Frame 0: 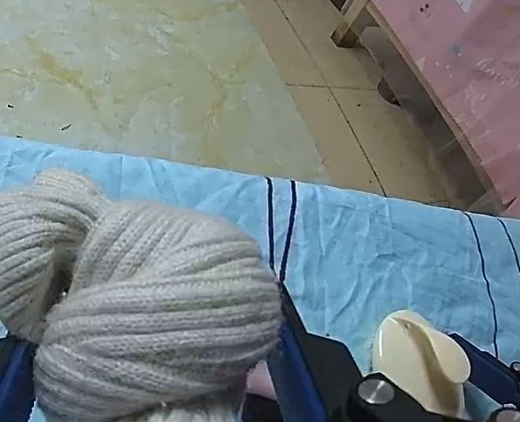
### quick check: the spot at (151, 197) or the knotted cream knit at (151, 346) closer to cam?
the knotted cream knit at (151, 346)

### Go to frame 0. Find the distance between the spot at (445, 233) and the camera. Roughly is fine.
307 mm

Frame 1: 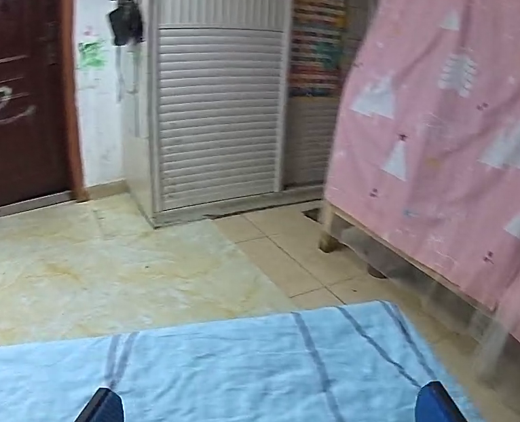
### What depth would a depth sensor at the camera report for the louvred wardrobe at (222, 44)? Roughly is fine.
1942 mm

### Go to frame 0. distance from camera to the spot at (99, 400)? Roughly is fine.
76 mm

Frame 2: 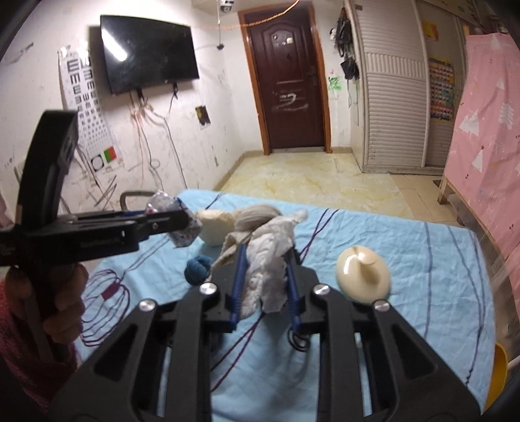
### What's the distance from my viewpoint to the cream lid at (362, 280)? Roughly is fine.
176 mm

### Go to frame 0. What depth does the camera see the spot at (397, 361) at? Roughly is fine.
225 mm

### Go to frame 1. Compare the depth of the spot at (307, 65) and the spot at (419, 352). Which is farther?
the spot at (307, 65)

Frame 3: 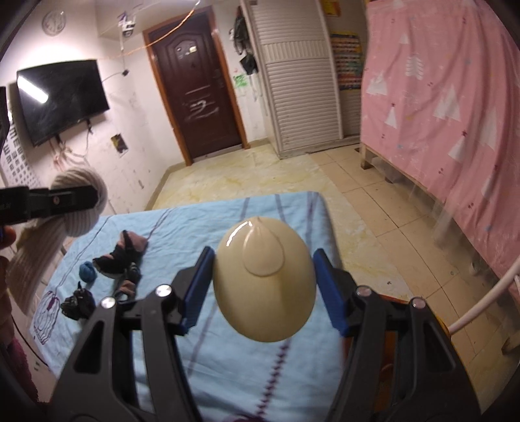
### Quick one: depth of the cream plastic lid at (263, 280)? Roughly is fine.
89 mm

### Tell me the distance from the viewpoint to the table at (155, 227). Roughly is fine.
313 mm

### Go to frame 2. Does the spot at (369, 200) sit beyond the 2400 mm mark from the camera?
no

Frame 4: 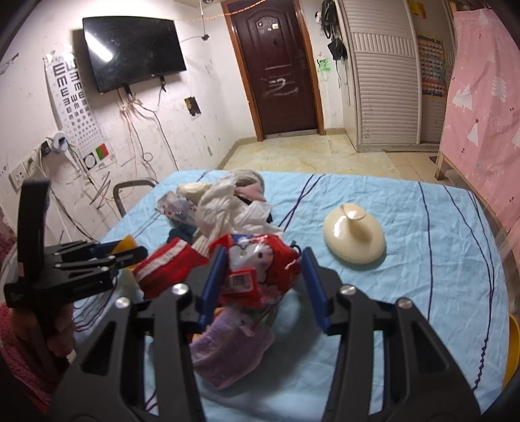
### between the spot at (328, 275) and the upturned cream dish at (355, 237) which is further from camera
the upturned cream dish at (355, 237)

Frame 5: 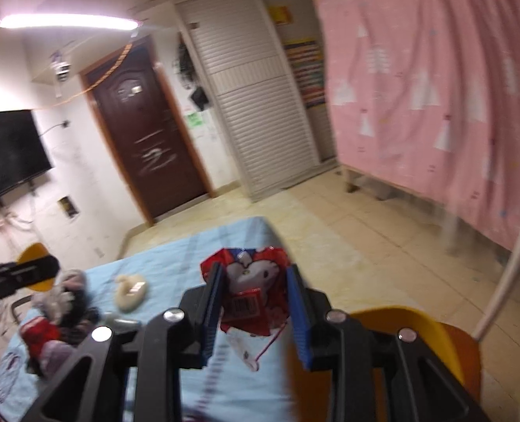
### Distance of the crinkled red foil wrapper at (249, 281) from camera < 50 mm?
no

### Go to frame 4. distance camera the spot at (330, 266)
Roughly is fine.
168 mm

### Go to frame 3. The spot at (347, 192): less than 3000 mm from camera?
yes

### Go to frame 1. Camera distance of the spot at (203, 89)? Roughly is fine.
1990 mm

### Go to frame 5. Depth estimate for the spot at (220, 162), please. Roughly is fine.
2627 mm

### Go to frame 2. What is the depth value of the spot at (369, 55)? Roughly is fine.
1206 mm

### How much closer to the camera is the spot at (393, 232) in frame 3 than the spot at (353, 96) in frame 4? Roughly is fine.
486 mm

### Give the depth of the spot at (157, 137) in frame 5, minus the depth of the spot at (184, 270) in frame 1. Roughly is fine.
609 mm

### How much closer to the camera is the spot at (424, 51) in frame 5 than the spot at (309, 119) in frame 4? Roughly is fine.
1626 mm

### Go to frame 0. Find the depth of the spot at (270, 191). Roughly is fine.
267 mm

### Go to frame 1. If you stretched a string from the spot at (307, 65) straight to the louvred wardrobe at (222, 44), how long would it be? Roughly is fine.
546 mm

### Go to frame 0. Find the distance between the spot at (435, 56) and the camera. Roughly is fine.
1456 mm

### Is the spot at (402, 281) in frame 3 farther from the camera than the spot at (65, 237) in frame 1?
no

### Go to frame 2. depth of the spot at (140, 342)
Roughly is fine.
45 mm

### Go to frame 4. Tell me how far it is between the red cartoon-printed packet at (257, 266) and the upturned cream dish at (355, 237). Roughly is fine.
107 mm

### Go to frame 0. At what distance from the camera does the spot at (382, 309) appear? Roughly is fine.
260 mm

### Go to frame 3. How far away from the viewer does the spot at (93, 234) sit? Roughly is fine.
343 mm

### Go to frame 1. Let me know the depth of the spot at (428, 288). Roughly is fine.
1471 mm

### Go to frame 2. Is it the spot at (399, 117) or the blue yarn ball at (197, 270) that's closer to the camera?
the blue yarn ball at (197, 270)

